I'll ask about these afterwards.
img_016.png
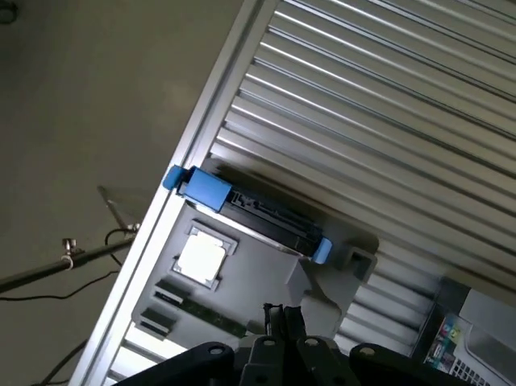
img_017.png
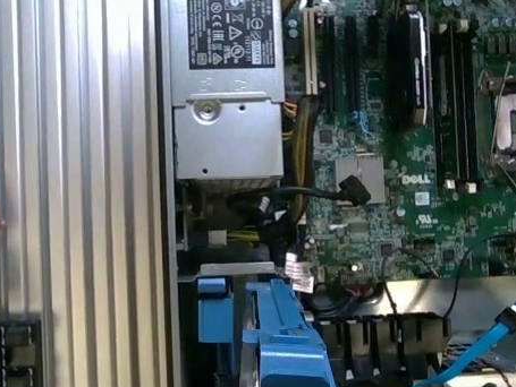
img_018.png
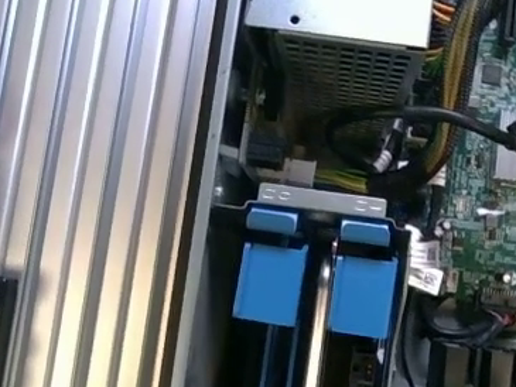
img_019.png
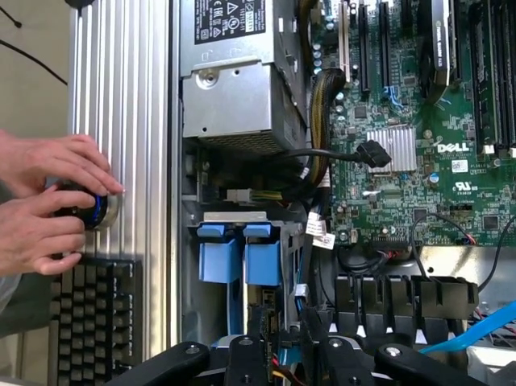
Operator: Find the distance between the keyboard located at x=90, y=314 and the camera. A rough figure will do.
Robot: It's 15 inches away.
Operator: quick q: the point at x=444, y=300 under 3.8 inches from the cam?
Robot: Nope
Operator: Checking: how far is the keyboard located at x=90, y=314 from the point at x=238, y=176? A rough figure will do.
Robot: Estimated: 11 inches.
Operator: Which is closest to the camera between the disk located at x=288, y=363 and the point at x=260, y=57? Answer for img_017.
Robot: Should be the disk located at x=288, y=363.
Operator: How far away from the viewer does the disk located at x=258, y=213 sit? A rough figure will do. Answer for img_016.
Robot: It's about 8 inches away.
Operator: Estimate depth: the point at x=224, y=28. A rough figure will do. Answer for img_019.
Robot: It's 8 inches away.
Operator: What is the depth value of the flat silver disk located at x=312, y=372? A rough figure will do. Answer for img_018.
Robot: Estimated at 8 inches.
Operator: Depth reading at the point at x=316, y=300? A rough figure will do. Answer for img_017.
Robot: The point at x=316, y=300 sits about 16 inches away.
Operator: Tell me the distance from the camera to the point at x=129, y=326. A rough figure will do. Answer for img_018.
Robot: About 14 inches from the camera.
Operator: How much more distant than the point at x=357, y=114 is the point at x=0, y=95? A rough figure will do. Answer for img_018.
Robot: It's 5 inches deeper.
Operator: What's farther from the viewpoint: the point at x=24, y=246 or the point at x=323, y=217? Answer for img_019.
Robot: That would be the point at x=24, y=246.
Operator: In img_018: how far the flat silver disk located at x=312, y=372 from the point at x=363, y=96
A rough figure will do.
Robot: approx 5 inches
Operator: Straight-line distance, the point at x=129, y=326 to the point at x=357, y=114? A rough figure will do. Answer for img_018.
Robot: roughly 8 inches
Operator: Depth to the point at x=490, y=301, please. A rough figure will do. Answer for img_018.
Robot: Around 12 inches.
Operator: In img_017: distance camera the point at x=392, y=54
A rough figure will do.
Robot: It's roughly 16 inches from the lens.
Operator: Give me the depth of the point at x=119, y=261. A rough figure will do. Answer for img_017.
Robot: 16 inches from the camera.
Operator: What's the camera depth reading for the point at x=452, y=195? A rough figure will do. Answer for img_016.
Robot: Its depth is about 14 inches.
